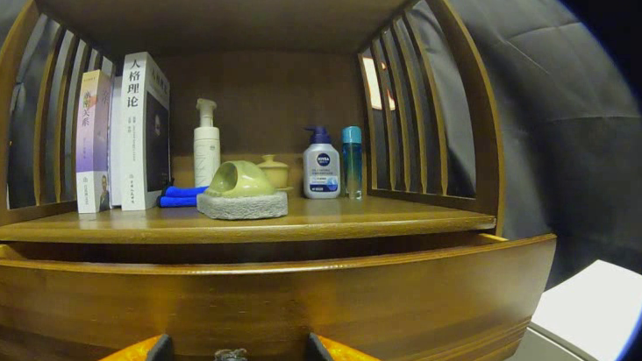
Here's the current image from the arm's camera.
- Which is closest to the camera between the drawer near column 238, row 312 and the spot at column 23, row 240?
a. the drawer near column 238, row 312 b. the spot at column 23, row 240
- a
